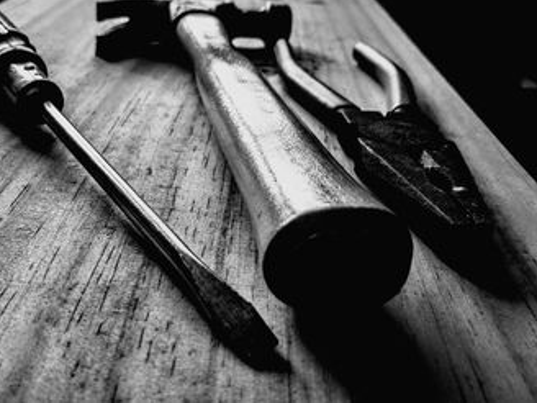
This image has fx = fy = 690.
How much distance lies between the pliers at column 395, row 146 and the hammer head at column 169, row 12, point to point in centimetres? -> 20.0 cm.
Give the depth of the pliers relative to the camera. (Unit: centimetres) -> 27.4 cm.
